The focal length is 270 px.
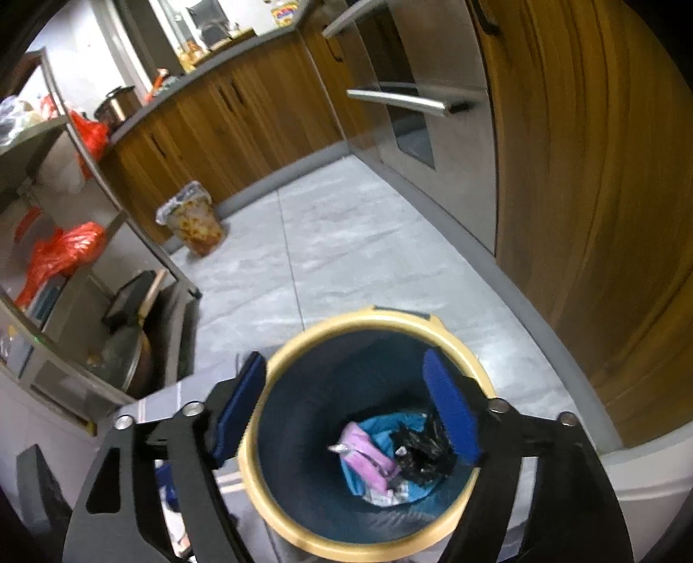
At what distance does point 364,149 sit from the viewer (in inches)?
39.38

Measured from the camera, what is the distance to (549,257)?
0.964 ft

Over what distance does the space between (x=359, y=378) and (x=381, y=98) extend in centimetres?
54.0

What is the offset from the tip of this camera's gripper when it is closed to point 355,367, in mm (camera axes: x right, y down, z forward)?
(8, 67, 201)

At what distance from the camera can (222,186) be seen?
1192 millimetres

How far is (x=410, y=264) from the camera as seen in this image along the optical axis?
0.675 m

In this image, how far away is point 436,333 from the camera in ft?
0.802

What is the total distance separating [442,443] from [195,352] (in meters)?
0.759

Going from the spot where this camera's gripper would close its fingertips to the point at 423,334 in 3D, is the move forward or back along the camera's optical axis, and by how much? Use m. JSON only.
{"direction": "forward", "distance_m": 0.124}

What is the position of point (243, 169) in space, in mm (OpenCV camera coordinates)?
(-524, -580, 1173)

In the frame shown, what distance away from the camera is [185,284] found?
0.842 meters

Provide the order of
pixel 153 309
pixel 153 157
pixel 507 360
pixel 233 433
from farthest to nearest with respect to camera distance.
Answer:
pixel 153 157 > pixel 153 309 > pixel 507 360 > pixel 233 433

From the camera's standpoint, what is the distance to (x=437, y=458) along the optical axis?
0.927 ft

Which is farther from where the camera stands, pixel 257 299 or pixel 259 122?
pixel 259 122

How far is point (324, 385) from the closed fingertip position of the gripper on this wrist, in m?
0.226

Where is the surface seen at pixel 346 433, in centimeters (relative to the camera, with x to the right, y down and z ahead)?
(-0.2, 22.0, 35.4)

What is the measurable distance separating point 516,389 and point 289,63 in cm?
141.7

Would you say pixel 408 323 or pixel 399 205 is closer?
pixel 408 323

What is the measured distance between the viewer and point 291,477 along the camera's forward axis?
0.825 ft

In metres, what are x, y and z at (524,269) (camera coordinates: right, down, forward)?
(0.291, -0.028, 0.369)

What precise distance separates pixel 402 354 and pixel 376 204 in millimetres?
712

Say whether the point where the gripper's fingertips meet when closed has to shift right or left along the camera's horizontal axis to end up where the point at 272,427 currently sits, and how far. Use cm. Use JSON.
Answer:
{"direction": "left", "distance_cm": 8.9}

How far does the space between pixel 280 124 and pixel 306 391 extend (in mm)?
1213

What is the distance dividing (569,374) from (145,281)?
1.114 meters

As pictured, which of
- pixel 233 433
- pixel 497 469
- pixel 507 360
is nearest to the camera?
pixel 497 469

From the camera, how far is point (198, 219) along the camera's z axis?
3.303 ft

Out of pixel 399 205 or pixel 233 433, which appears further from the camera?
pixel 399 205
